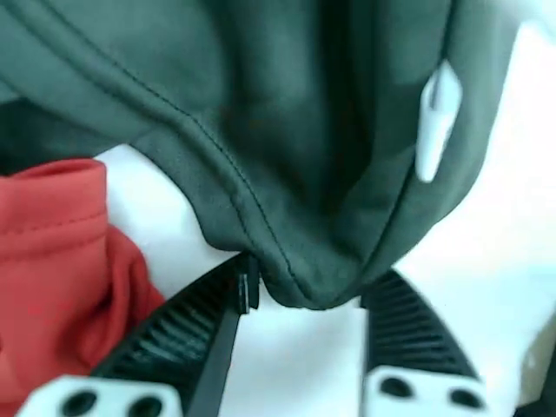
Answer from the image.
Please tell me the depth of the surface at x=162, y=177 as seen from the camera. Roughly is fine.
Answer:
5 inches.
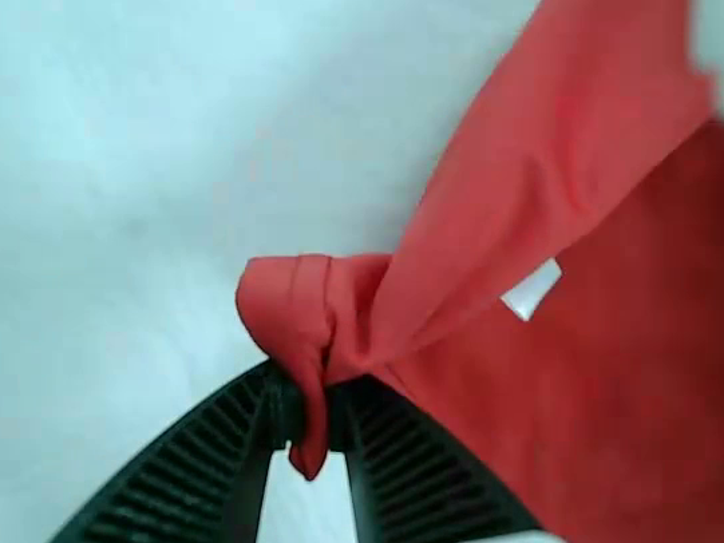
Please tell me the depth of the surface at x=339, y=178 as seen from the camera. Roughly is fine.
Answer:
8 inches.
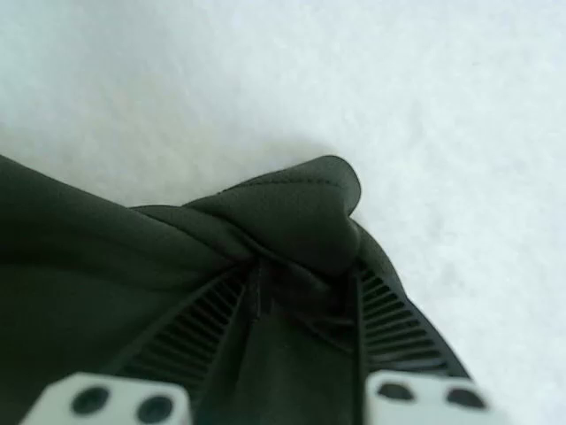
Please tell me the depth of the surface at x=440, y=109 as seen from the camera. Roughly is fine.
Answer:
5 inches.
